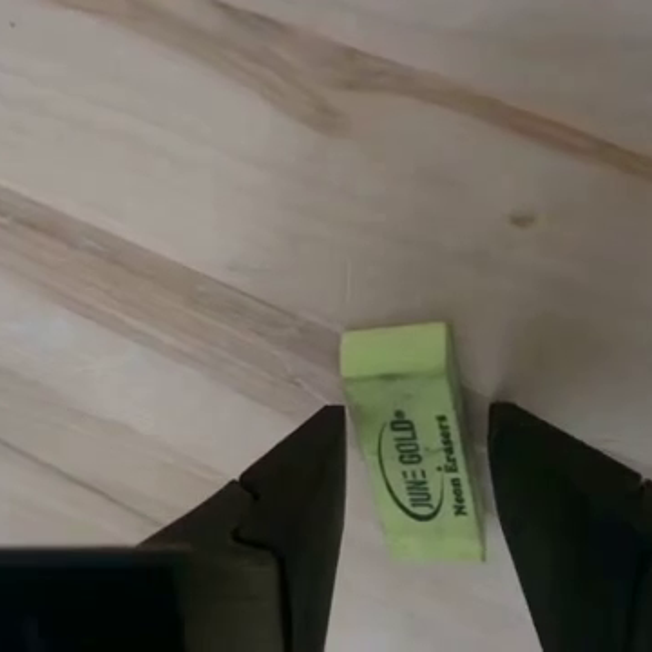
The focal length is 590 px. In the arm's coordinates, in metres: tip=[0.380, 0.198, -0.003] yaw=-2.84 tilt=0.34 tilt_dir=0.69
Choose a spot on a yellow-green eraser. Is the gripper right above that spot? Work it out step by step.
Yellow-green eraser: at (399, 372)
Spot straight below the gripper: (416, 427)
Error right in the image ≈ -0.002 m
Error up in the image ≈ 0.017 m
Image right, in the arm's axes = (cos(yaw), sin(yaw)) = (cos(-2.84), sin(-2.84)) = (-0.955, -0.297)
Image up, in the arm's axes = (-sin(yaw), cos(yaw)) = (0.297, -0.955)
Move = error right · image right + error up · image up = -0.002 · (-0.955, -0.297) + 0.017 · (0.297, -0.955) = (0.007, -0.016) m
Target = tip + move = (0.380, 0.198) + (0.007, -0.016) = (0.387, 0.182) m
Distance to move = √(0.007² + (-0.016)²) = 0.017 m
Lined up (within 0.02 m)? 0.017 < 0.02, so yes
